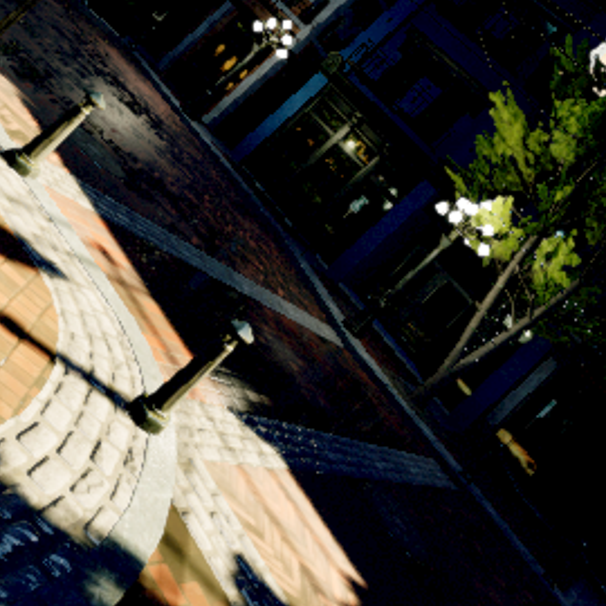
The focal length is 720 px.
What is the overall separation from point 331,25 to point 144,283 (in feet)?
57.9

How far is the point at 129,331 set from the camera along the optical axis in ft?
18.9

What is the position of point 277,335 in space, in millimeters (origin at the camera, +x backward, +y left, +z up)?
(-9662, 254, -387)

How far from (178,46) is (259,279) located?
14.8 meters

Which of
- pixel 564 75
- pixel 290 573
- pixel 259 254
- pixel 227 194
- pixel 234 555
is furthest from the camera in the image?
pixel 564 75

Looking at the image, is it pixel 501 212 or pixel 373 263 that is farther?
pixel 373 263

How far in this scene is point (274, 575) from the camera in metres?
4.79

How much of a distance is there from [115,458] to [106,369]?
88cm

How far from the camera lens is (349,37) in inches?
905

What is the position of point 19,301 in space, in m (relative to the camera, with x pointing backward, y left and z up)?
(-4.86, 1.69, 0.04)

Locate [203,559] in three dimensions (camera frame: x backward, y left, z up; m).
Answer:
(-4.28, 0.50, -1.40)

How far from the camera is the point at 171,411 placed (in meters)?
5.28

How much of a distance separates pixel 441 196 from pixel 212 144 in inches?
240

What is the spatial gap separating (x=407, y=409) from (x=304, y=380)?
4.05 m

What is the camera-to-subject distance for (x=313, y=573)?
5248 millimetres

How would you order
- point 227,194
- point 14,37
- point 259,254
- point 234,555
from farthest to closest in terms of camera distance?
point 227,194, point 259,254, point 14,37, point 234,555

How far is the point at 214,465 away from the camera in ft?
17.4

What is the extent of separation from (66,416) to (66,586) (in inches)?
45.9

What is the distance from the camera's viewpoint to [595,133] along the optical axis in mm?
16828

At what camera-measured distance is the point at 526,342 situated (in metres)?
16.0

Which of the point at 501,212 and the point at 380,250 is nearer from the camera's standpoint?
the point at 501,212

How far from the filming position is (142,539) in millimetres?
3896
